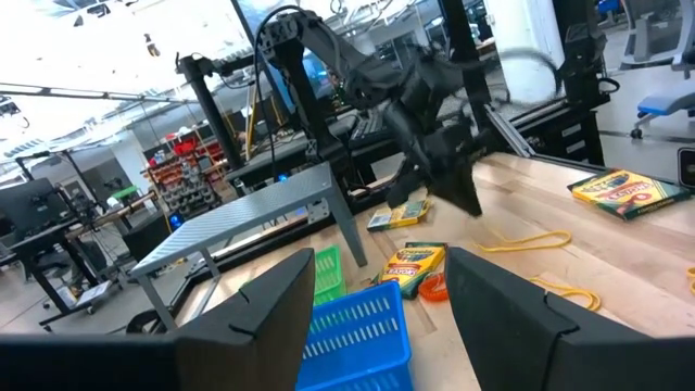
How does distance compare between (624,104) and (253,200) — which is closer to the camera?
(253,200)

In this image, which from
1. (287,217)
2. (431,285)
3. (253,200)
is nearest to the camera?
(431,285)

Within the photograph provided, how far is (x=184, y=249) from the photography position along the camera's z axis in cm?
50.2

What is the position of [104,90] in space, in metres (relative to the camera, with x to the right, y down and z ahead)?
(-2.808, -1.236, 3.977)

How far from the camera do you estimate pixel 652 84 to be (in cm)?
287.3

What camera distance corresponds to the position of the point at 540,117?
2.591ft

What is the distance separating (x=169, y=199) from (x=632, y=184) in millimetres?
4509

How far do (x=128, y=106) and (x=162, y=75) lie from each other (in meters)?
0.552

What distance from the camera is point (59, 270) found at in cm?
370.0

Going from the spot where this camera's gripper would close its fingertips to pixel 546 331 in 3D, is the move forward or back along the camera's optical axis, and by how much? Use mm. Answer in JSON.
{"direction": "back", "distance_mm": 49}

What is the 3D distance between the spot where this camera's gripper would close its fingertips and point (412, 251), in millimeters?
399

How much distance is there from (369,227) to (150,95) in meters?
4.390

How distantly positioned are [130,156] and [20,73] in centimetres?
130.4

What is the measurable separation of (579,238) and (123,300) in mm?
4352

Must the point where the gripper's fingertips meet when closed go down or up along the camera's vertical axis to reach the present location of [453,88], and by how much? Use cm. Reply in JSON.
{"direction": "up", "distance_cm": 16.3}

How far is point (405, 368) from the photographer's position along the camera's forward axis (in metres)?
0.260

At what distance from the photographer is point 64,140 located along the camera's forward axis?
4.008m

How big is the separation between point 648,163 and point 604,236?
2432 millimetres

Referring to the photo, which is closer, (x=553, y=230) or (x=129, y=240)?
(x=553, y=230)

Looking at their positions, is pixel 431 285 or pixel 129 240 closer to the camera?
pixel 431 285

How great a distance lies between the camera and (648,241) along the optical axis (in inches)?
13.53

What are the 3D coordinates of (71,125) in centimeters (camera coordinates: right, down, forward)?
(-321.2, -84.4, 399.9)

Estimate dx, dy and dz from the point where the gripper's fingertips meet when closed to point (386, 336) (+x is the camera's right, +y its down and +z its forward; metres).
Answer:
(0.027, 0.123, 0.254)

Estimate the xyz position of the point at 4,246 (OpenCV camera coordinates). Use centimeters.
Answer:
(-332.5, 45.3, 335.3)

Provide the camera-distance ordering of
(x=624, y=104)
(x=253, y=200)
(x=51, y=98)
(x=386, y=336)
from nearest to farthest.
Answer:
1. (x=386, y=336)
2. (x=253, y=200)
3. (x=624, y=104)
4. (x=51, y=98)

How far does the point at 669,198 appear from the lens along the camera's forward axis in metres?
0.378

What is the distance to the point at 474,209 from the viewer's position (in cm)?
49.9
